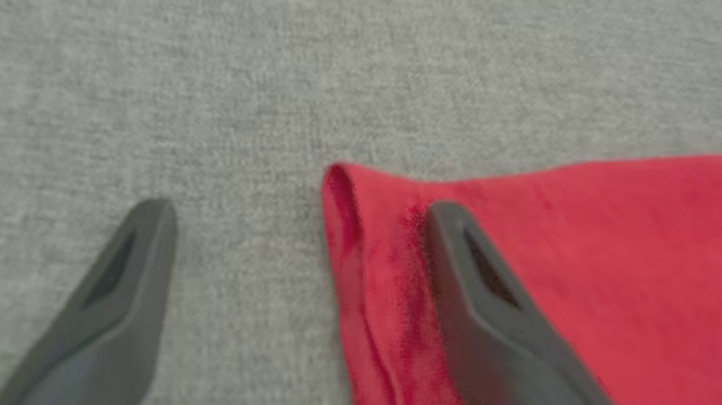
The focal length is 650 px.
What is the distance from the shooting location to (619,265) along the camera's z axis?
11.2 cm

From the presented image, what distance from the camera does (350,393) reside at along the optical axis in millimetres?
91

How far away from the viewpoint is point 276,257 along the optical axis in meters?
0.099

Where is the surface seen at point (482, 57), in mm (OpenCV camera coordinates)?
(26, -31, 140)

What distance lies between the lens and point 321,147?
114mm

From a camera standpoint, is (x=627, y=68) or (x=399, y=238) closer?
(x=399, y=238)

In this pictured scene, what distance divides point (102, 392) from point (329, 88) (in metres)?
0.070

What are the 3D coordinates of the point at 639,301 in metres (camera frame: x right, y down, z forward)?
(0.044, 0.016, 0.108)

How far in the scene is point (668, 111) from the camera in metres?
0.143

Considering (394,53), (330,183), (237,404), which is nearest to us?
(237,404)

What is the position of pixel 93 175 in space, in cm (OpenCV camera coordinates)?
(-4.1, -0.4, 9.9)

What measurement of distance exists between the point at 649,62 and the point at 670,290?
0.214 ft

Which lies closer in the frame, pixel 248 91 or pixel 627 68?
pixel 248 91

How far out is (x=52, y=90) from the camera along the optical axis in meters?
0.107

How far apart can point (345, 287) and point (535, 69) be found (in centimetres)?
7.2

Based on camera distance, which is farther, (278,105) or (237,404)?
(278,105)

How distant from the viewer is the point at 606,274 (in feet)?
0.361

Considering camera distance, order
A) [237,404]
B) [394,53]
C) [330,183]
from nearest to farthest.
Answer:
1. [237,404]
2. [330,183]
3. [394,53]

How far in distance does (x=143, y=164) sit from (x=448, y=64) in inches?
2.61

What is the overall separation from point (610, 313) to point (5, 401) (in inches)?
3.36

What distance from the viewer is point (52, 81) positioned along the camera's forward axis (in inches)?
4.25

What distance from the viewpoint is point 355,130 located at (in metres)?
0.118

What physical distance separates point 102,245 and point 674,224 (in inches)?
3.82
